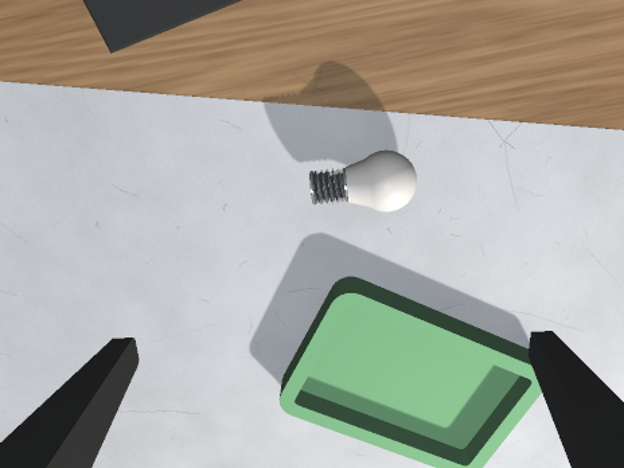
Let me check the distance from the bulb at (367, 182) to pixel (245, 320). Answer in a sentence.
In the real scene, the bulb at (367, 182) and pixel (245, 320) are separated by 95 mm, point to point.

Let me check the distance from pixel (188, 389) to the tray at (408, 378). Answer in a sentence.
In the real scene, pixel (188, 389) and the tray at (408, 378) are separated by 106 mm, point to point.

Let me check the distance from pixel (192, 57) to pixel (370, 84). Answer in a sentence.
In the real scene, pixel (192, 57) and pixel (370, 84) are separated by 67 mm, point to point.

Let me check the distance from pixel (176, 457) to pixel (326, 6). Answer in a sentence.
In the real scene, pixel (176, 457) and pixel (326, 6) are separated by 235 mm, point to point.

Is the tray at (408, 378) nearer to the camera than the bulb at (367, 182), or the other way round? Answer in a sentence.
Depth-wise, of the bulb at (367, 182) and the tray at (408, 378), the nearer is the bulb.

